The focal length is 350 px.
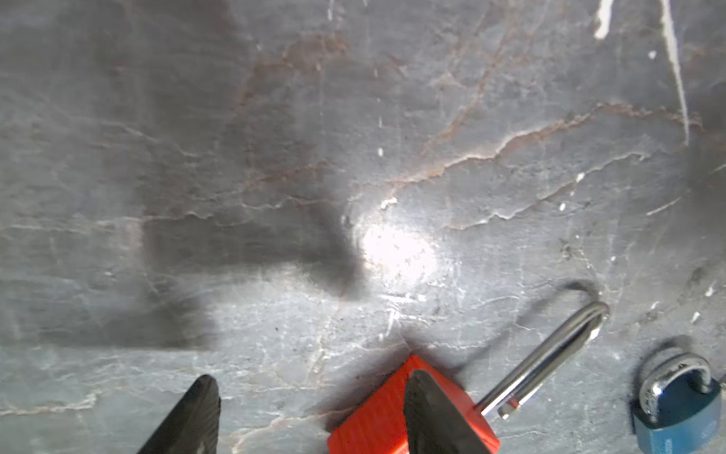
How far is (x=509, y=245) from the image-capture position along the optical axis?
12.4cm

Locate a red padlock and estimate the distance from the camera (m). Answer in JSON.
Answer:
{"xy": [371, 433], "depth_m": 0.130}

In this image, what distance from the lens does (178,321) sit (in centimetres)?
9.6

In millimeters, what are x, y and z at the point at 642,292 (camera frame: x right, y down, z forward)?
(108, 23, 161)

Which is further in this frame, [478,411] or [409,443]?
[478,411]

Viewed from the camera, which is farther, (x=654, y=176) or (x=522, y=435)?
(x=522, y=435)

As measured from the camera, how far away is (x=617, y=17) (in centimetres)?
9.7

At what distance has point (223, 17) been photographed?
6.6 centimetres

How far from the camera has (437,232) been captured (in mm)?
111

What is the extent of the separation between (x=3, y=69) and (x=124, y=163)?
1.04 inches

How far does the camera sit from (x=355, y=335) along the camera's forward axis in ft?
0.395

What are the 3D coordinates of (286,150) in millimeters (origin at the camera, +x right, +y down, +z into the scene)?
(-19, -18, 83)

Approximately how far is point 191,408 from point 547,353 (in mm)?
135

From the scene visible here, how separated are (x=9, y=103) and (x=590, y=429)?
0.846 feet

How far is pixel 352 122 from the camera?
86 millimetres

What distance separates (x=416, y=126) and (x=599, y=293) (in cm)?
10.6

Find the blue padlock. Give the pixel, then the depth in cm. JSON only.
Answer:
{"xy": [675, 419], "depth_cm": 19.4}

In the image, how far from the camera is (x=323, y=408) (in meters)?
0.132

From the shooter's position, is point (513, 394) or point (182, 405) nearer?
point (182, 405)
